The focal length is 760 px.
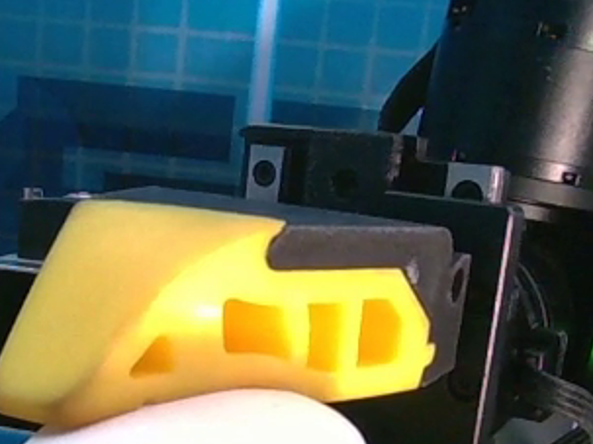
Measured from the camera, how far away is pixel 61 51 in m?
0.594

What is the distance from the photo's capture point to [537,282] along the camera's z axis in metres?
0.207

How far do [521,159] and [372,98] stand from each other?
16.12 inches

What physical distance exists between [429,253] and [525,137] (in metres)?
0.096

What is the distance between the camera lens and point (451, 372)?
0.457 ft

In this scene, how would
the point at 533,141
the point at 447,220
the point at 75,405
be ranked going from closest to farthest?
the point at 75,405 < the point at 447,220 < the point at 533,141

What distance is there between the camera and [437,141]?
218 mm

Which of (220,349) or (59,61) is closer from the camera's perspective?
(220,349)

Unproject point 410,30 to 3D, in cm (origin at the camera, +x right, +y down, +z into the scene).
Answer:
(8.4, -14.3, 59.8)

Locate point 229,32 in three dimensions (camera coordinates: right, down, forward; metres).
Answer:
(-0.052, -0.145, 0.595)

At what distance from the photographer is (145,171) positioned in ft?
2.005

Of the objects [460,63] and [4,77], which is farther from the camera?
[4,77]

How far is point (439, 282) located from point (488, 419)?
0.034 m

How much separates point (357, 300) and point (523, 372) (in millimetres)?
82

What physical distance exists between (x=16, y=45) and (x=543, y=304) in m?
0.507

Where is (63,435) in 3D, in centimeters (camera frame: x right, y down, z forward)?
(-2.6, 2.4, 8.2)

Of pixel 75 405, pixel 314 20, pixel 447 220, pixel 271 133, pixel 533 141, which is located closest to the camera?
pixel 75 405

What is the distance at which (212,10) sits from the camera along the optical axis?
592 millimetres

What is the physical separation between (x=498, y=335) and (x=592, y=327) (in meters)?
0.118

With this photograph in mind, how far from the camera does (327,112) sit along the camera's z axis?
23.87 inches

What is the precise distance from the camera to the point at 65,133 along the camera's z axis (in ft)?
1.985

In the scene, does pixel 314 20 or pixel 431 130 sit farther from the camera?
pixel 314 20

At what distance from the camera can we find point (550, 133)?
0.665ft
